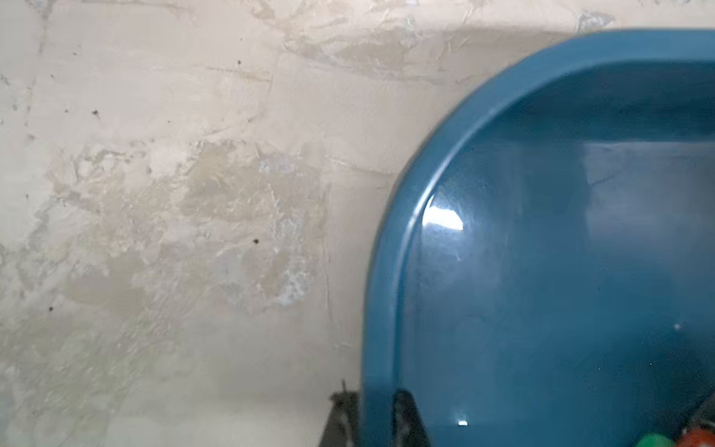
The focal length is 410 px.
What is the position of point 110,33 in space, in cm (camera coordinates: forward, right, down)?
(23.8, -14.4, -10.4)

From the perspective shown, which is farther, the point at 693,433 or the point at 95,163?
the point at 95,163

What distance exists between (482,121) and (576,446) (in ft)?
0.446

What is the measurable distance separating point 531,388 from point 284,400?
97 millimetres

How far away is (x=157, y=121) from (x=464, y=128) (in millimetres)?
193

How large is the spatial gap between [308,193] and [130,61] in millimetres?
129

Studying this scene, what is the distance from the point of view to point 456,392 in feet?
0.496

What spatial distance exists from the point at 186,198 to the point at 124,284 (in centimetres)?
4.4

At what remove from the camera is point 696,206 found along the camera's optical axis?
149mm

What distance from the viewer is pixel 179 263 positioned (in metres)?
0.198

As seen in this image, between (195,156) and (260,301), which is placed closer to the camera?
(260,301)

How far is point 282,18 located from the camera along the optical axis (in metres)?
0.238

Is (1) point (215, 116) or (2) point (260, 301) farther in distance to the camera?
(1) point (215, 116)

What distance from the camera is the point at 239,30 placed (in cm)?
23.6

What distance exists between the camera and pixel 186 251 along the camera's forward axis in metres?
0.200

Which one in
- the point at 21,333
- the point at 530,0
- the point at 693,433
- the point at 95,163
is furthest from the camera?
the point at 530,0

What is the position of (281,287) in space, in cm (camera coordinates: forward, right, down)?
(19.3, -3.4, 2.6)

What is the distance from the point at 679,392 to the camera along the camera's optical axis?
6.23 inches

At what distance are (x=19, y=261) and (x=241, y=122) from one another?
0.382ft

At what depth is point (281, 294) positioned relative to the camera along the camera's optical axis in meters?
0.192

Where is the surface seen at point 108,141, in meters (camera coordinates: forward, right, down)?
(0.218, -0.128, -0.041)

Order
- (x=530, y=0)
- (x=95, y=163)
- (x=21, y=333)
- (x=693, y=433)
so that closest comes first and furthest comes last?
1. (x=693, y=433)
2. (x=21, y=333)
3. (x=95, y=163)
4. (x=530, y=0)

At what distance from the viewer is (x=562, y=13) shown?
23.3cm
